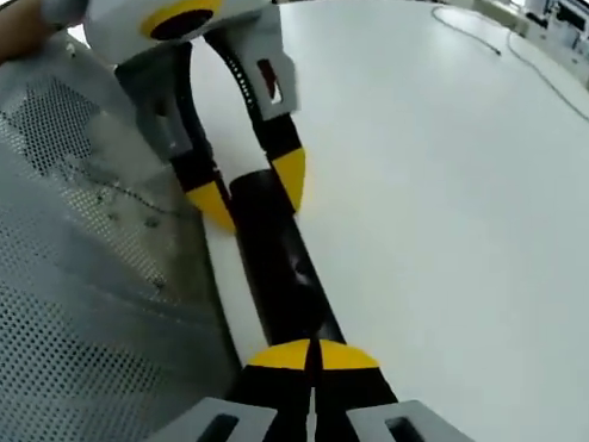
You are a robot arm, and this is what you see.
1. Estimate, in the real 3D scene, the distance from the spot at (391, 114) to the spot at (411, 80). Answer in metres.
roughly 0.093 m
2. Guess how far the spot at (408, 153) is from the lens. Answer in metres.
roughly 0.201 m
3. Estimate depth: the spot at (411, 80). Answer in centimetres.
roughly 25.9 cm
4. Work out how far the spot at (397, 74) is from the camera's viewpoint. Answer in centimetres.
roughly 26.8 cm
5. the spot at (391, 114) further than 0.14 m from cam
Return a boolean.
true
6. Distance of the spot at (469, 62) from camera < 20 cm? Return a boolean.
false
